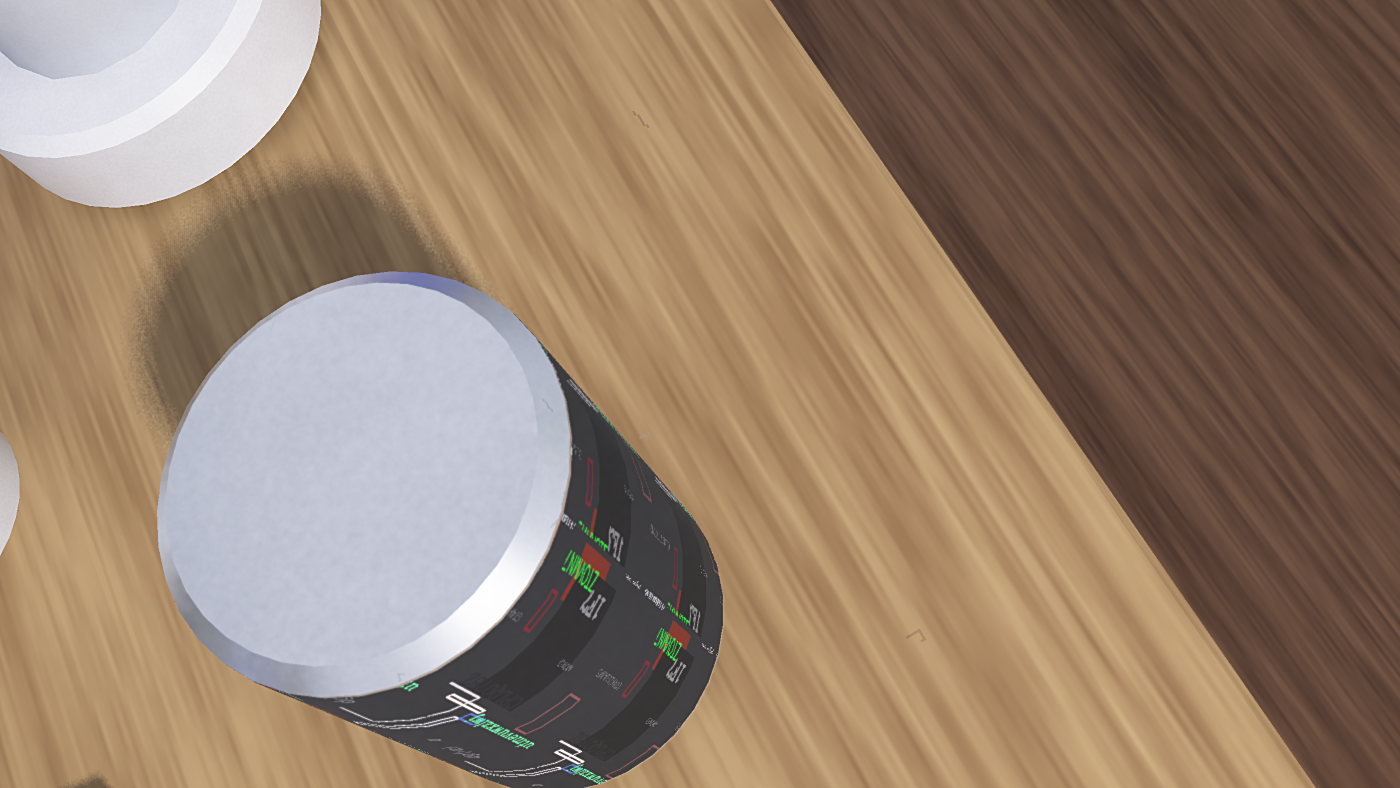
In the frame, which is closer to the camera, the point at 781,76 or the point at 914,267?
the point at 914,267

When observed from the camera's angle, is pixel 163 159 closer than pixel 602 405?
No

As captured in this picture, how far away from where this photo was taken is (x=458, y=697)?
27.2cm

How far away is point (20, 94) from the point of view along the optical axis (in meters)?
0.42

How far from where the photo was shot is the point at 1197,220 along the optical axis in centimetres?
103.8

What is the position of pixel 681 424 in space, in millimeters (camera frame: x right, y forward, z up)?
(-4, 380, -7)

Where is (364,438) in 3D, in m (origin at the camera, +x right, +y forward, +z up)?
(-0.055, 0.271, -0.007)

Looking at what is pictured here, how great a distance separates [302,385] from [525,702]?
6.7 centimetres

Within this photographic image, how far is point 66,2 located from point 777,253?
18.0cm

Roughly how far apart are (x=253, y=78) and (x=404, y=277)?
0.17 metres

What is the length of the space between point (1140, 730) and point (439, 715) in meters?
0.14

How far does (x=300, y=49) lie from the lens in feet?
1.43

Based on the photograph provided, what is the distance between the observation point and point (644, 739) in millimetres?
338

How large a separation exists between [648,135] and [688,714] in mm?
146

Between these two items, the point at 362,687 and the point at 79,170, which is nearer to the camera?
the point at 362,687

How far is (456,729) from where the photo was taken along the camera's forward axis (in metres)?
0.29

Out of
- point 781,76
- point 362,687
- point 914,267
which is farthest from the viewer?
point 781,76

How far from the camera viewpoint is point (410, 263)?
41.5cm

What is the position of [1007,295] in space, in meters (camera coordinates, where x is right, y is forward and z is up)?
(0.195, 1.052, 0.063)

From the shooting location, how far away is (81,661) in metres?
0.40

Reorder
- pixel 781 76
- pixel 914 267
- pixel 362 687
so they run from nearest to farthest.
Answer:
1. pixel 362 687
2. pixel 914 267
3. pixel 781 76

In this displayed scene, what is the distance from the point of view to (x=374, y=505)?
0.27 meters

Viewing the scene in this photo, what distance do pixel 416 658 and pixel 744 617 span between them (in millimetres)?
116
